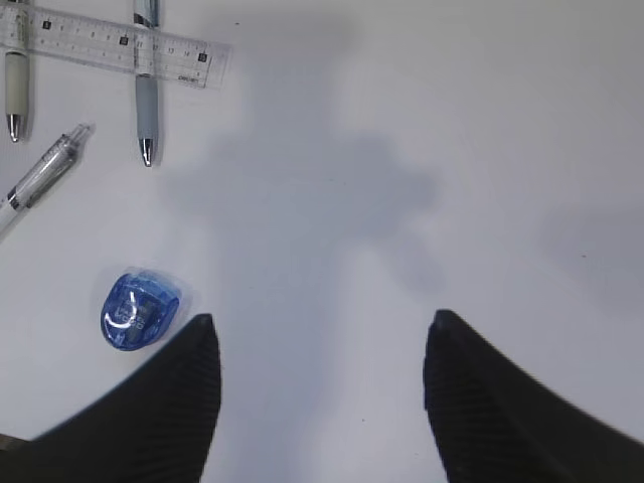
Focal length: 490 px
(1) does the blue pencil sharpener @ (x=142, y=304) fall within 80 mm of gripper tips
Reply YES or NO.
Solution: NO
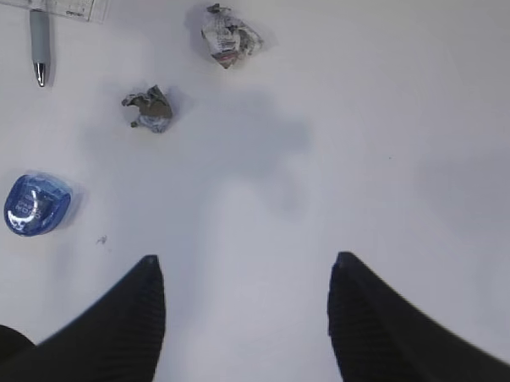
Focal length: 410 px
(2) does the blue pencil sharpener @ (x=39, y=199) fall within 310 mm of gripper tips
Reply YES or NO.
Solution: YES
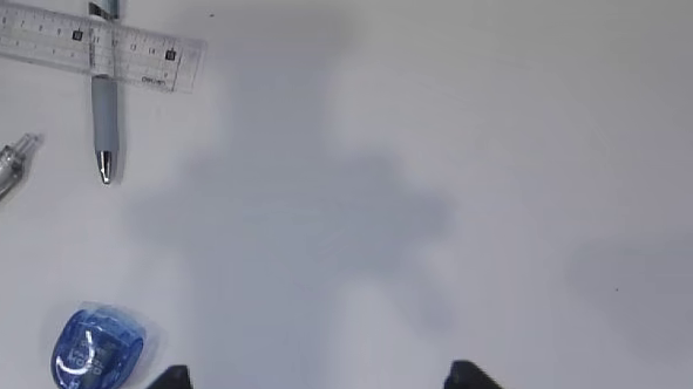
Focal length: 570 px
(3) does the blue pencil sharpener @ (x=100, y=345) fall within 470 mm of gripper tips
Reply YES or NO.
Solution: YES
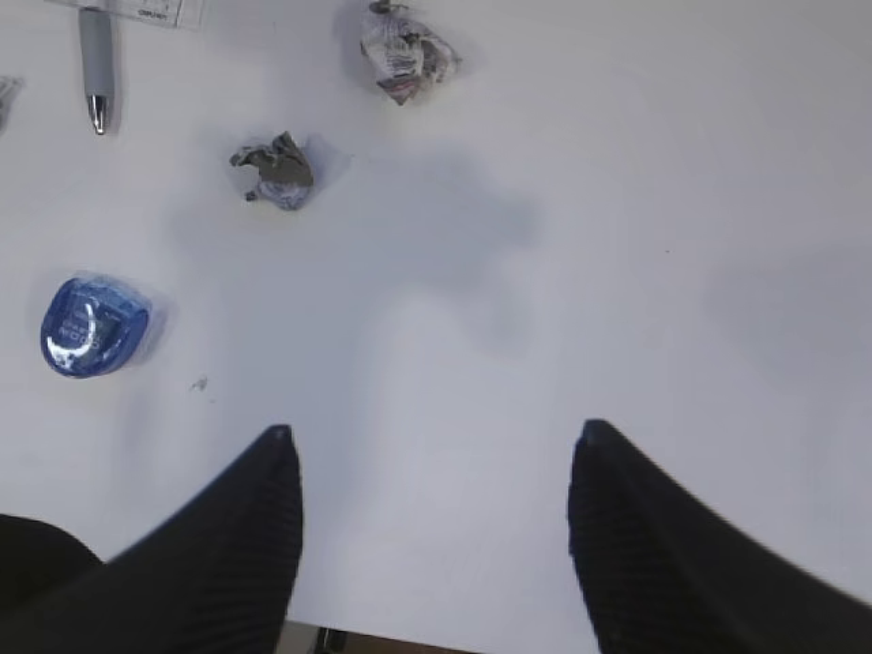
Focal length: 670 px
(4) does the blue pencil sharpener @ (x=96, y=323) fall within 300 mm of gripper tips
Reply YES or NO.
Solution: YES
